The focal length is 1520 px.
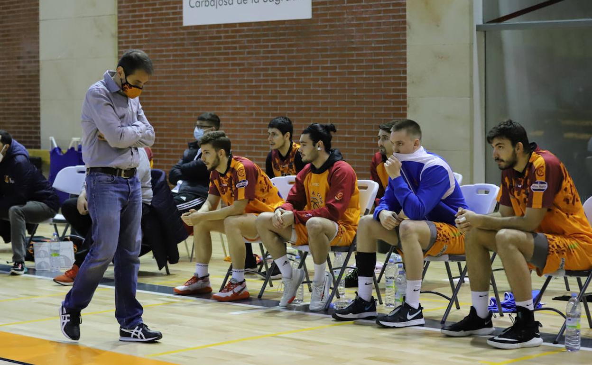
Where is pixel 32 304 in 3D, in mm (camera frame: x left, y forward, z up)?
(1925, 11093, -889)

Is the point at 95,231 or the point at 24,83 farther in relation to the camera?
the point at 24,83

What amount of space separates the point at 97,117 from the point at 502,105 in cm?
925

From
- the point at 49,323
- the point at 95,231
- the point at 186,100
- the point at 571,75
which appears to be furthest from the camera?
the point at 186,100

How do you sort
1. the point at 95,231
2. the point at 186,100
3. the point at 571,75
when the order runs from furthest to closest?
1. the point at 186,100
2. the point at 571,75
3. the point at 95,231

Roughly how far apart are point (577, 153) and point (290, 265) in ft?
19.5

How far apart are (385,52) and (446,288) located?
230 inches

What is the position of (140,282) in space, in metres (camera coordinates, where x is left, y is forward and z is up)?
(1.33, 13.02, -0.86)

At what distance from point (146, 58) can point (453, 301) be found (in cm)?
262

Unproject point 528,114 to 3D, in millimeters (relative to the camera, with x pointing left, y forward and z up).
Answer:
(-2543, 16632, 740)

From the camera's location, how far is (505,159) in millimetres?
8600

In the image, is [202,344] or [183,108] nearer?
[202,344]

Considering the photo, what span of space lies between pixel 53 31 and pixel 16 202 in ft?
28.2

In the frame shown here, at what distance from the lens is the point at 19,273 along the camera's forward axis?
1364cm

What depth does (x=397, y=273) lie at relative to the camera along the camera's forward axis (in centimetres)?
1145

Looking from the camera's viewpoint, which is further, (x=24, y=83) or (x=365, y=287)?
(x=24, y=83)

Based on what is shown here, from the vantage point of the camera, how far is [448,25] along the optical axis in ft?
54.7

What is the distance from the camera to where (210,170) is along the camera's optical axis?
1210 centimetres

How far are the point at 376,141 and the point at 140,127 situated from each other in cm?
966

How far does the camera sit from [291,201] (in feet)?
36.7

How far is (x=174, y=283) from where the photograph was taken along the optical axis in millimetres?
12925

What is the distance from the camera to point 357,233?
391 inches

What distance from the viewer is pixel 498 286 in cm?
1248
